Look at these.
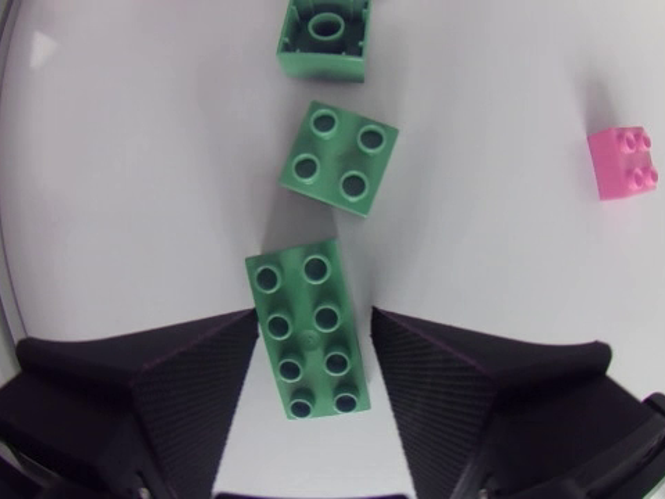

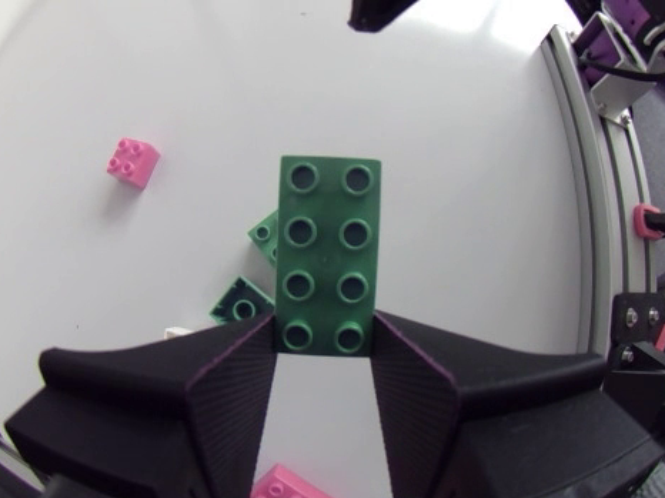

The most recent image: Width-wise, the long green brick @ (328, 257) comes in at 1.1 inches.
